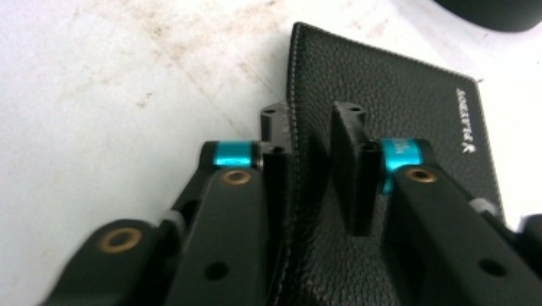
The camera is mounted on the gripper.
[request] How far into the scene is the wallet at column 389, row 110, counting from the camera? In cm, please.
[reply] 12.2 centimetres or so.
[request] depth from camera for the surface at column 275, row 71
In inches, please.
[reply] Close to 5.3 inches.
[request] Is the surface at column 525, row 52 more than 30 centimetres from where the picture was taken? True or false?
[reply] False.
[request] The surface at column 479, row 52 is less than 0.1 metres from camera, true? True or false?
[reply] False.
